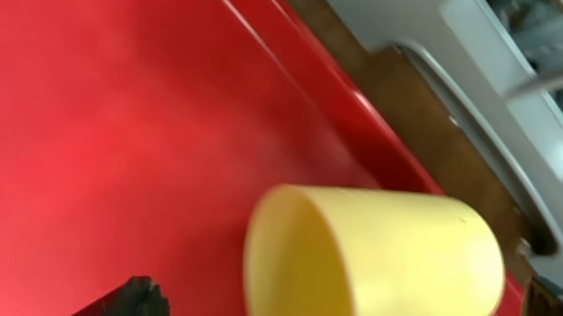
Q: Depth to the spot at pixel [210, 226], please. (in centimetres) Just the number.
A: 18.9
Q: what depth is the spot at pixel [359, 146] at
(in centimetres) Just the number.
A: 21.0
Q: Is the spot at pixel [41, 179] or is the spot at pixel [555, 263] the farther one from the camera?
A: spot at pixel [555, 263]
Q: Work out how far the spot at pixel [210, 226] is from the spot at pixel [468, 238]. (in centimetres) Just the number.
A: 10.1
